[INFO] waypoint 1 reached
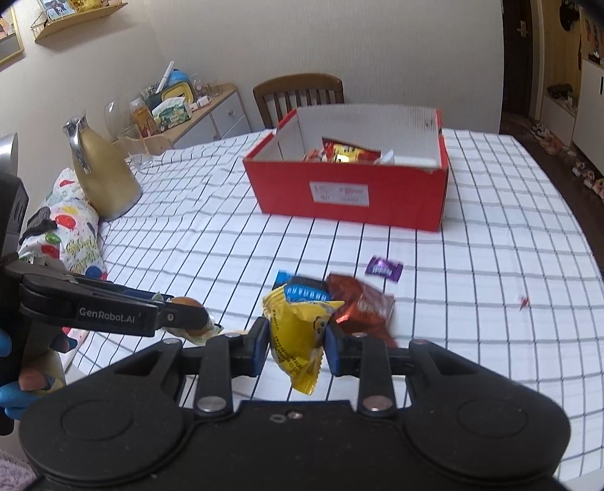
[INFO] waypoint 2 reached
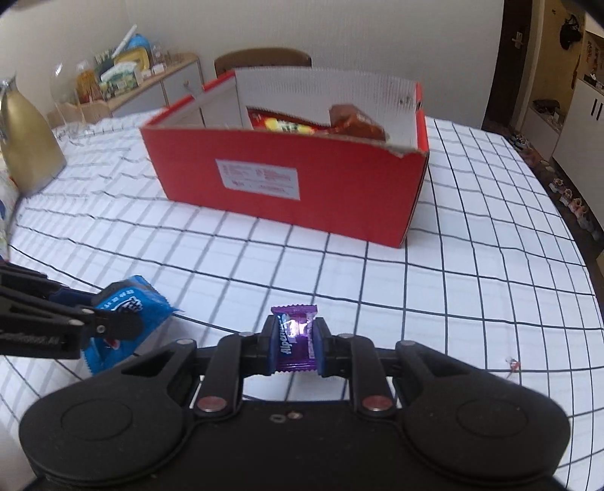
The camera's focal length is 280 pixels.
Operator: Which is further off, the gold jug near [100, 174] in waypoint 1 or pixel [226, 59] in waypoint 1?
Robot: That would be pixel [226, 59] in waypoint 1.
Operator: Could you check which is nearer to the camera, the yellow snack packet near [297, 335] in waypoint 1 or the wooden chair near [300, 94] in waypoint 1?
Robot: I'd say the yellow snack packet.
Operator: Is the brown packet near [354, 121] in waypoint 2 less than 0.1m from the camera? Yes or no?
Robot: No
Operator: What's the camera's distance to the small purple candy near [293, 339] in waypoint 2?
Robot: 0.128m from the camera.
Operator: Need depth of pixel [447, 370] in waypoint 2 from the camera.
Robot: Somewhere near 0.070m.
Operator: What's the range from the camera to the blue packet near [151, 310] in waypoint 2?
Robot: Approximately 0.173m.
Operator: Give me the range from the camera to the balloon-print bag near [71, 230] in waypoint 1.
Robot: That's 0.413m.
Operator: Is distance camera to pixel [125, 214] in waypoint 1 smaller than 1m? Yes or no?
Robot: Yes
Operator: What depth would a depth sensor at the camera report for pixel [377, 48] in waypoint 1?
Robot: The depth is 0.915m.
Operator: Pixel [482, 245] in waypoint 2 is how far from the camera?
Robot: 0.254m, roughly.
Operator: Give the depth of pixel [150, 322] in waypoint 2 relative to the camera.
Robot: Pixel [150, 322] in waypoint 2 sits about 0.174m away.
